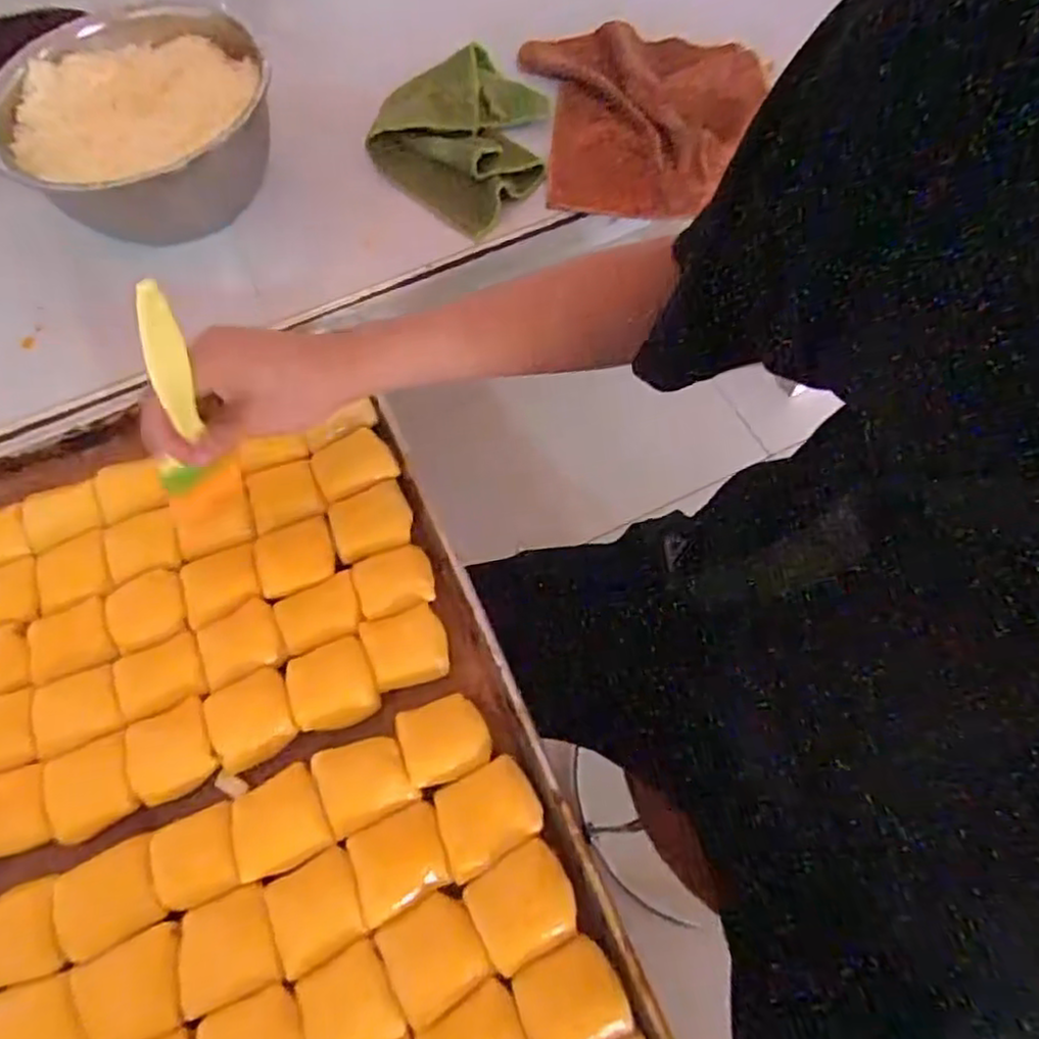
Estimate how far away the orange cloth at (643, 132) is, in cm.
70.7
